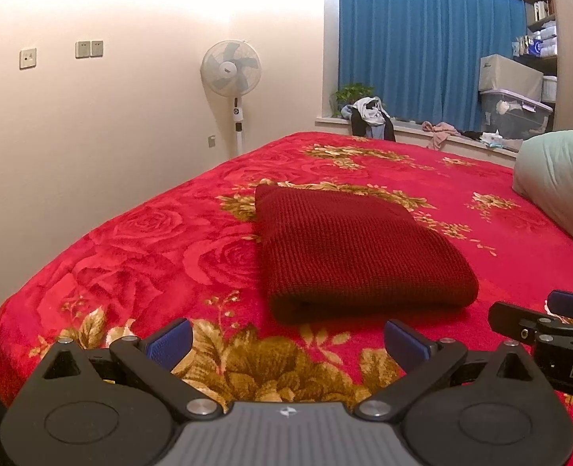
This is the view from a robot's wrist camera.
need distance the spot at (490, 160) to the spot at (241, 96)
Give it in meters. Approximately 1.87 m
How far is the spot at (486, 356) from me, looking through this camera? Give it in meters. Approximately 0.08 m
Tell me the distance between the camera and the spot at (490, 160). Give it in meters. Approximately 1.71 m
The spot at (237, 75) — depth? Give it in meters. Approximately 1.85 m
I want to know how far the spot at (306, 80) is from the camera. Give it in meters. Approximately 2.00 m
